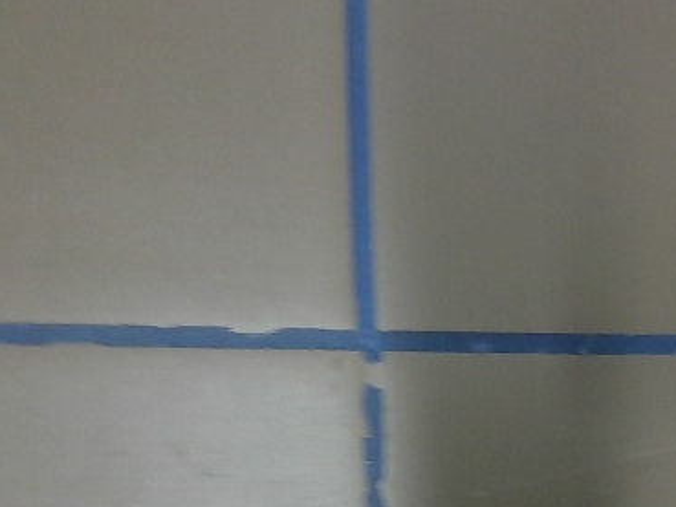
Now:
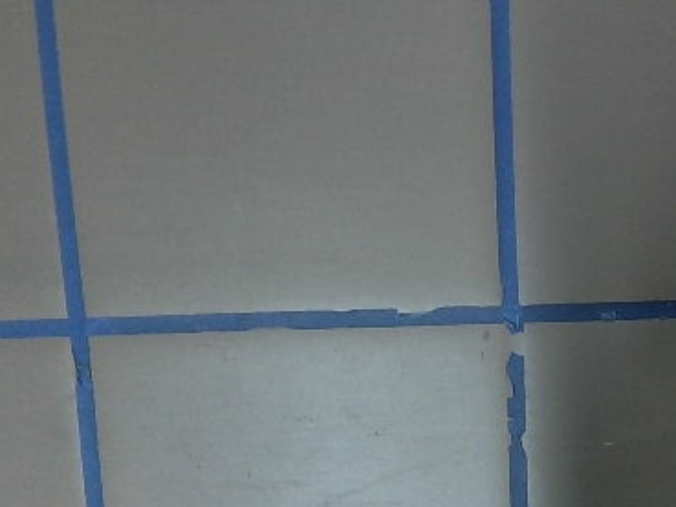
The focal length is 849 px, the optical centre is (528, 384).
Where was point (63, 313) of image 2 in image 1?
out of view
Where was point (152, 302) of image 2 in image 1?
out of view
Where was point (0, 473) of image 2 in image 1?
out of view
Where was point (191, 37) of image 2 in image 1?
out of view
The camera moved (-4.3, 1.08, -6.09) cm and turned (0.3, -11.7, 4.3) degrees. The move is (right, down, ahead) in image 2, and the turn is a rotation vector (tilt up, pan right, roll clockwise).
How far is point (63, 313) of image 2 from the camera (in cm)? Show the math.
Match in image 1: out of view, so can't triangulate
Depth ≈ 46.8 cm
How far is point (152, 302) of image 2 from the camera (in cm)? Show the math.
Match in image 1: out of view, so can't triangulate
Depth ≈ 46.7 cm
